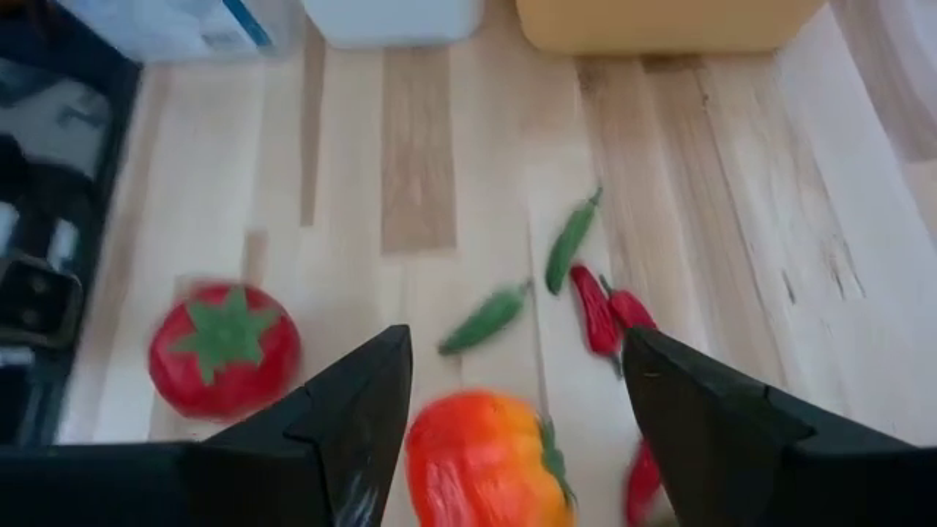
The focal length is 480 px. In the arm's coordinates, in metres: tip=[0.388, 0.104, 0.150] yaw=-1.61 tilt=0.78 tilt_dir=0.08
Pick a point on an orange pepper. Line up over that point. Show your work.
Orange pepper: at (483, 461)
Where the gripper would land: (531, 405)
Gap right in the picture: about -0.018 m
Gap up in the picture: about -0.023 m
Picture right, in the arm's axes = (cos(yaw), sin(yaw)) = (cos(-1.61), sin(-1.61)) = (-0.039, -0.999)
Picture up, in the arm's axes = (-sin(yaw), cos(yaw)) = (0.999, -0.039)
Move = gap right * picture right + gap up * picture up = -0.018 * (-0.039, -0.999) + (-0.023) * (0.999, -0.039) = (-0.022, 0.019) m
Target = tip + move = (0.388, 0.104) + (-0.022, 0.019) = (0.366, 0.123) m
Length of the move = sqrt((-0.022)^2 + 0.019^2) = 0.029 m
Lined up already (within 0.02 m)? 0.029 >= 0.02, so no
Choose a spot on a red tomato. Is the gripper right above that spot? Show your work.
Red tomato: at (223, 349)
Where the gripper would land: (531, 405)
Gap right in the picture: about -0.135 m
Gap up in the picture: about 0.024 m
Picture right, in the arm's axes = (cos(yaw), sin(yaw)) = (cos(-1.61), sin(-1.61)) = (-0.039, -0.999)
Picture up, in the arm's axes = (-sin(yaw), cos(yaw)) = (0.999, -0.039)
Move = gap right * picture right + gap up * picture up = -0.135 * (-0.039, -0.999) + 0.024 * (0.999, -0.039) = (0.029, 0.134) m
Target = tip + move = (0.388, 0.104) + (0.029, 0.134) = (0.417, 0.238) m
Length of the move = sqrt(0.029^2 + 0.134^2) = 0.137 m
Lined up (within 0.02 m)? 0.137 >= 0.02, so no
